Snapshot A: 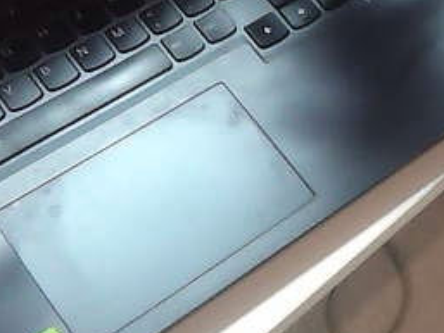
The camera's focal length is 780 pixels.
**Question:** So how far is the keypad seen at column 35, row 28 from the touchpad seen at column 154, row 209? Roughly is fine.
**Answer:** 112 millimetres

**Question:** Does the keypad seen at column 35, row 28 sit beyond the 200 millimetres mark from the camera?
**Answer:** yep

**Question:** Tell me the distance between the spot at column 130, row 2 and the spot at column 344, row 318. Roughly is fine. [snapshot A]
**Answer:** 786 millimetres

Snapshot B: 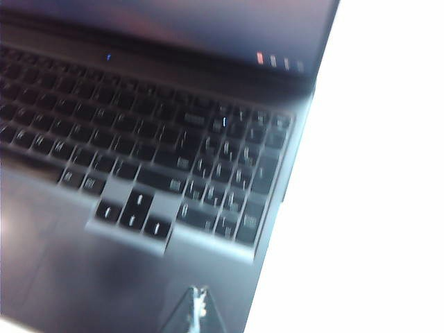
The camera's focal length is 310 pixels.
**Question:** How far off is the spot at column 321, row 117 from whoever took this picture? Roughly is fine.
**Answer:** 265 millimetres

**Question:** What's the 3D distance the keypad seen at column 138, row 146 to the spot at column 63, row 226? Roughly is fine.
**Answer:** 86 millimetres

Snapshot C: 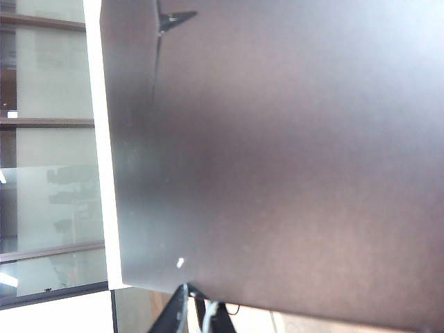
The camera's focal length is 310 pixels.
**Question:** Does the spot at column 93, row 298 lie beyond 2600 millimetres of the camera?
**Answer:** nope

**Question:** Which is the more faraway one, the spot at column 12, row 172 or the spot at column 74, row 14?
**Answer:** the spot at column 74, row 14

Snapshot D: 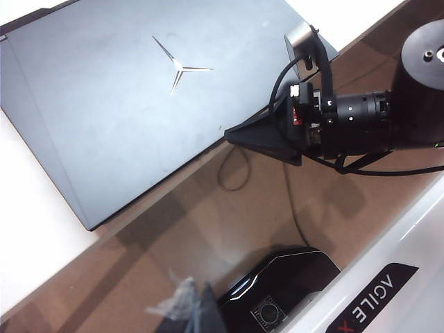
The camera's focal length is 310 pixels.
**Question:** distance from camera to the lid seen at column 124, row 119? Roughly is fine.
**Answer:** 348 millimetres

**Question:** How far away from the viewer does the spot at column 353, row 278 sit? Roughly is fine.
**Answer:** 349 millimetres

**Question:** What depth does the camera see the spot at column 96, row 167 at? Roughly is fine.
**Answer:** 327 millimetres

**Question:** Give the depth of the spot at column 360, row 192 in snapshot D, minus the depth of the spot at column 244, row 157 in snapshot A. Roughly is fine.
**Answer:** 821 millimetres

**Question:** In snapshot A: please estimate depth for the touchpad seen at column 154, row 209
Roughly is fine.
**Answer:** 358 millimetres

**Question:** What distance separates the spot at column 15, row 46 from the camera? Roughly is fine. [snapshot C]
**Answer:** 2147 millimetres

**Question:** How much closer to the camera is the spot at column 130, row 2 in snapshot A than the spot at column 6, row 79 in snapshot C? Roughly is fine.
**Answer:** 1668 millimetres

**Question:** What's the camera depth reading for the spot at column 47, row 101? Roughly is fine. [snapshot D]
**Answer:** 343 millimetres

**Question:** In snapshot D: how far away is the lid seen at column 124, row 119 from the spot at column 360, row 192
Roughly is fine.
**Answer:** 1051 millimetres

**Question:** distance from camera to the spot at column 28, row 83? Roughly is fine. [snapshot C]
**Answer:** 2127 millimetres

